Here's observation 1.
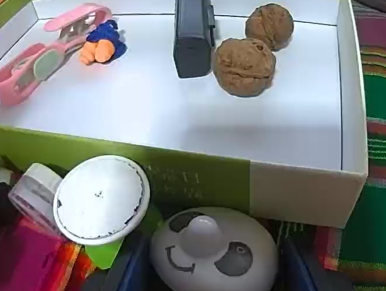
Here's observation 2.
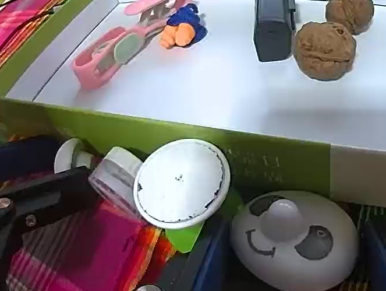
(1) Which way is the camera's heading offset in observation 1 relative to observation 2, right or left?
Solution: right
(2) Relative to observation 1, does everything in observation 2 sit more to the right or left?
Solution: right
